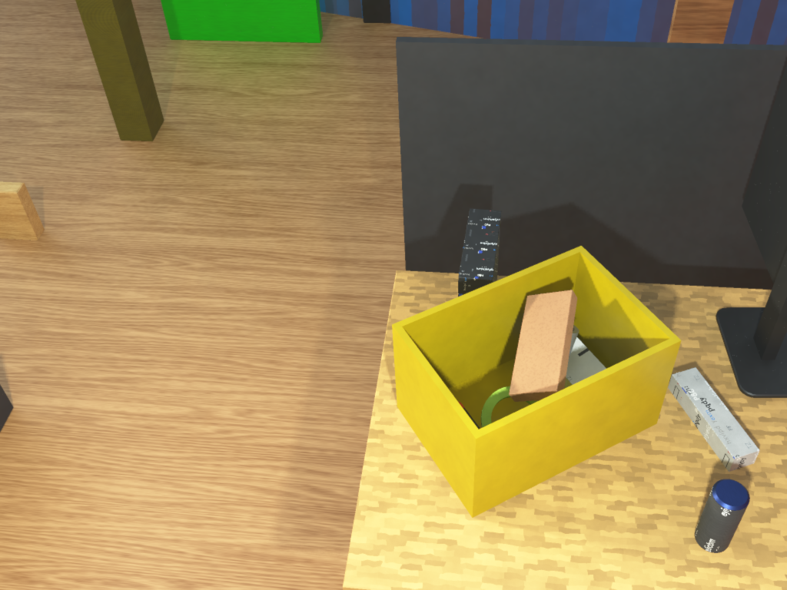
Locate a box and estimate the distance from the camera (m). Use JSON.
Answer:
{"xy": [713, 419], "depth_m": 1.460}

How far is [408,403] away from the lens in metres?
1.48

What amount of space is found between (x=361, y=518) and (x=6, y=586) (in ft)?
4.70

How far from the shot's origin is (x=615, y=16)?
3974mm

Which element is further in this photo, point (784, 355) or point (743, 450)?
point (784, 355)

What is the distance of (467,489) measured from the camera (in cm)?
135.9

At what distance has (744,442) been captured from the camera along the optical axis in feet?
4.68

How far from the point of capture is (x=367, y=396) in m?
2.74

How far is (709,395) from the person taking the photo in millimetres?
1497

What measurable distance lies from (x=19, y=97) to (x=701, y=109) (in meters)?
3.45

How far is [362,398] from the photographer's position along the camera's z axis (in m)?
2.73

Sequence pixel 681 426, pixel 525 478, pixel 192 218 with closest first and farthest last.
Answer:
pixel 525 478 → pixel 681 426 → pixel 192 218

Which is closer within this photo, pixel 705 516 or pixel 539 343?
pixel 705 516

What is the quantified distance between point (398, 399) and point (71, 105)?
312.3 centimetres

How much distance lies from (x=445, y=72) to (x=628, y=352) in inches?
26.01

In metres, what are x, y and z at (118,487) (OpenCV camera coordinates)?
(-0.815, 0.571, 2.537)

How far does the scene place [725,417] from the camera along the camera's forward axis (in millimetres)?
1462

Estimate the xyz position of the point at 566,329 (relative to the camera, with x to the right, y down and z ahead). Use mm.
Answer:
(283, 56, 1395)
